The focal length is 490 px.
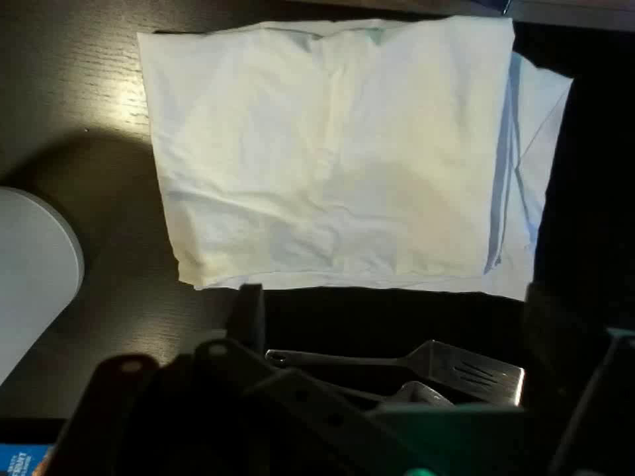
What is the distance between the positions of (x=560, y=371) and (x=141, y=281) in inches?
18.88

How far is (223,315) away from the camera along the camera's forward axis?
543mm

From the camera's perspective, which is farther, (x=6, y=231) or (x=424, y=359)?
(x=424, y=359)

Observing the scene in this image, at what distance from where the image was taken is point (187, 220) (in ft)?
1.619

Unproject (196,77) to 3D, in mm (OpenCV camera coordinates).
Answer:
(-112, -148, 445)

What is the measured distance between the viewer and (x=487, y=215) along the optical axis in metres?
0.455

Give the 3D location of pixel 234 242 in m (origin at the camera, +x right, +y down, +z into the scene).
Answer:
(-0.085, 0.004, 0.496)

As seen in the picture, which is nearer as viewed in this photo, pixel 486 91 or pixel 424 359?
pixel 486 91

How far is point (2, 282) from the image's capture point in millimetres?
370

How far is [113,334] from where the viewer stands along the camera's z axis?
56.4 centimetres

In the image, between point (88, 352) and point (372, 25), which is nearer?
point (372, 25)

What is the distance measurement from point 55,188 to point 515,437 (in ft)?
1.748

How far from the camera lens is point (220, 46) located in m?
0.433

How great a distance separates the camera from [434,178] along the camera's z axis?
1.490 ft

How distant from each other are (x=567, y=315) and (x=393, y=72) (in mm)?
336

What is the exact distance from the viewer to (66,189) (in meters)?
0.509

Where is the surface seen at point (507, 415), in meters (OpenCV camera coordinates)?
(0.038, 0.035, 0.097)

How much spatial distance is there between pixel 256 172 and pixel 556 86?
0.927 feet

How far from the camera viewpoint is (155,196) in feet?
1.654

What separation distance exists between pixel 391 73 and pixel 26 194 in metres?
0.392

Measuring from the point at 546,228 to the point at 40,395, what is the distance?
62.5 centimetres
